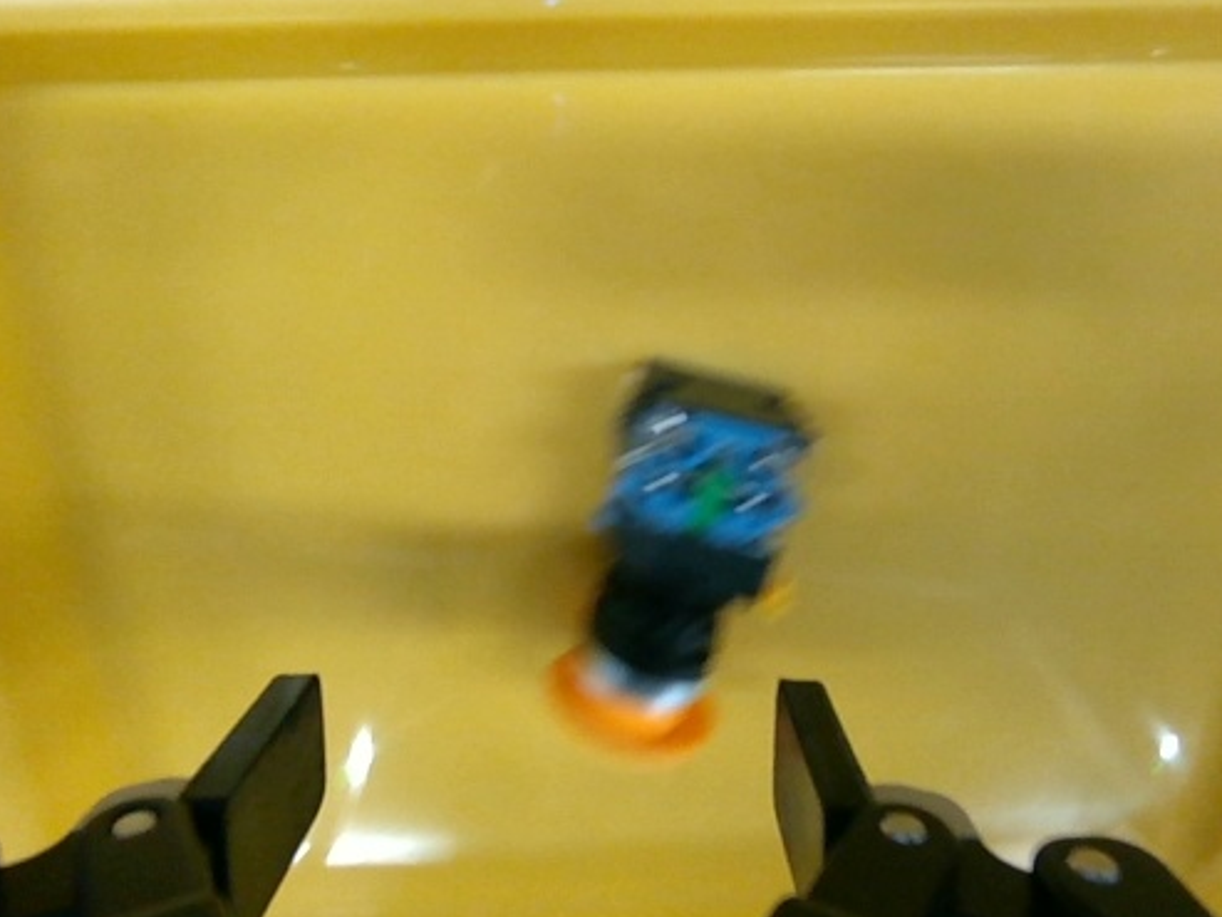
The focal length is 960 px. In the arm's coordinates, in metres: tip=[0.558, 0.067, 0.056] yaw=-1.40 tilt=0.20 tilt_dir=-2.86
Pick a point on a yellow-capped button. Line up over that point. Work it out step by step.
Yellow-capped button: at (695, 553)
Where the gripper would land: (564, 550)
Offset right in the picture: about 0.026 m
Offset up in the picture: about 0.015 m
Picture right, in the arm's axes = (cos(yaw), sin(yaw)) = (cos(-1.40), sin(-1.40)) = (0.170, -0.985)
Picture up, in the arm's axes = (-sin(yaw), cos(yaw)) = (0.985, 0.170)
Move = offset right * picture right + offset up * picture up = 0.026 * (0.170, -0.985) + 0.015 * (0.985, 0.170) = (0.019, -0.023) m
Goal = tip + move = (0.558, 0.067) + (0.019, -0.023) = (0.577, 0.044) m
Length of the move = sqrt(0.019^2 + (-0.023)^2) = 0.030 m
Lined up to begin with (within 0.02 m)? 0.030 >= 0.02, so no
